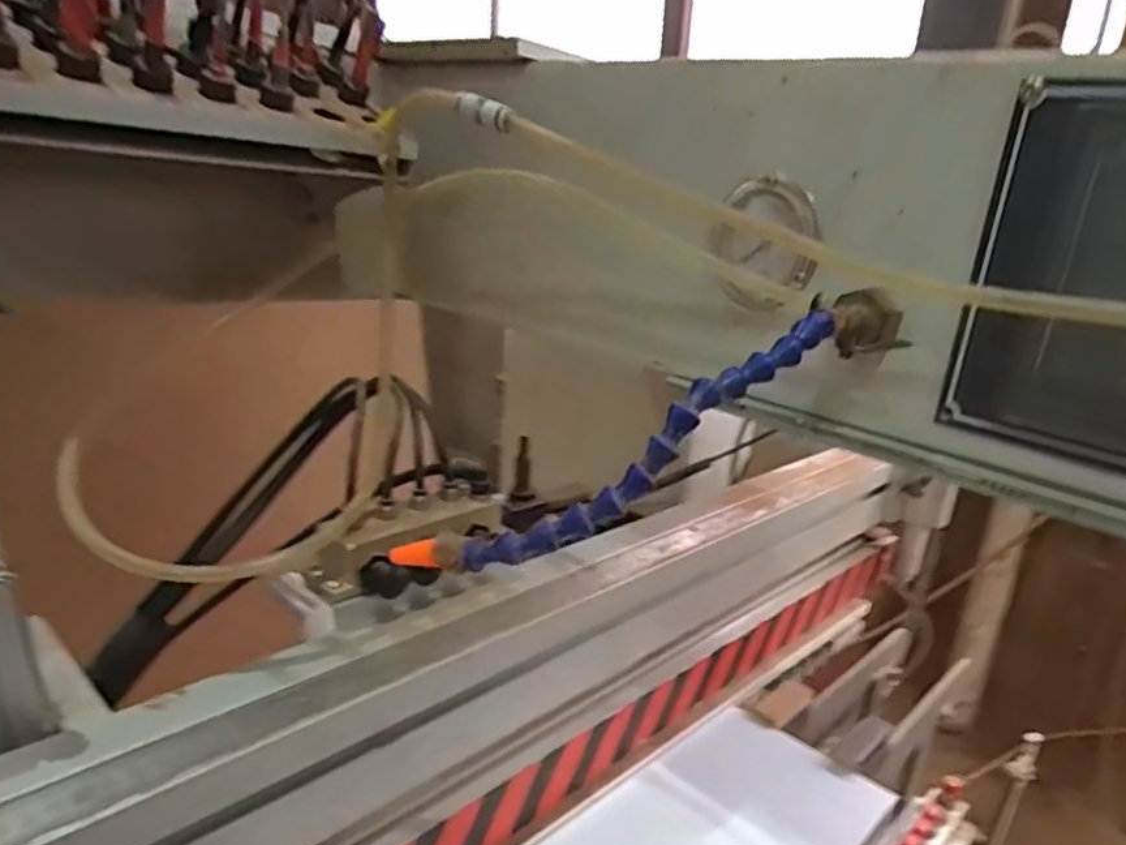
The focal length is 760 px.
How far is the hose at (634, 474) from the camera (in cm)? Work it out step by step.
Opposite edges: (385, 572), (839, 311)
Actual span ≈ 24.5 cm
Span in the image = sqrt((839 - 385)^2 + (572 - 311)^2) = 524 px
Depth = focal length * actual span / span in the image = 760 * 24.5 / 524 = 35.5 cm
